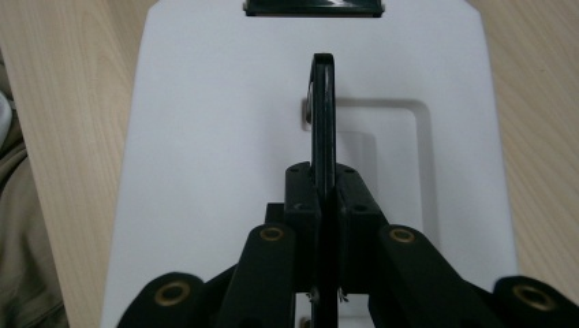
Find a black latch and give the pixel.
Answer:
(313, 6)

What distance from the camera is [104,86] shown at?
22.9cm

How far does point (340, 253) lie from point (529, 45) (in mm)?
280

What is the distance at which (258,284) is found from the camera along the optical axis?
56 mm

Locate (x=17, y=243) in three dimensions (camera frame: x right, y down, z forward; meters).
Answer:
(-0.253, 0.074, 0.274)

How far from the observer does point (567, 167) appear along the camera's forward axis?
0.224 m

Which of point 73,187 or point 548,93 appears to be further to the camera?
point 548,93

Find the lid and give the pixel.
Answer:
(205, 137)

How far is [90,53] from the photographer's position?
23.4cm

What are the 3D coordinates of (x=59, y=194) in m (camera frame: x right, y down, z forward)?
(-0.164, 0.022, 0.210)

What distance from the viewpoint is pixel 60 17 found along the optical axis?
24.1 cm

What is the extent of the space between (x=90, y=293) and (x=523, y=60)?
1.218 ft

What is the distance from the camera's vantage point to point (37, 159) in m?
0.215

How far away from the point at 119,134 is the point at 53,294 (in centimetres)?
20.2

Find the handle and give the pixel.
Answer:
(322, 108)

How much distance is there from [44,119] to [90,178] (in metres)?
0.061

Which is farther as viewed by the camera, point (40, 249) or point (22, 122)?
point (40, 249)

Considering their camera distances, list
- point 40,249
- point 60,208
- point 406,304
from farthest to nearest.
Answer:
1. point 40,249
2. point 60,208
3. point 406,304

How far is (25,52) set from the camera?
23.3 cm

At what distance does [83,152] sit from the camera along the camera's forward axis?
0.217 meters
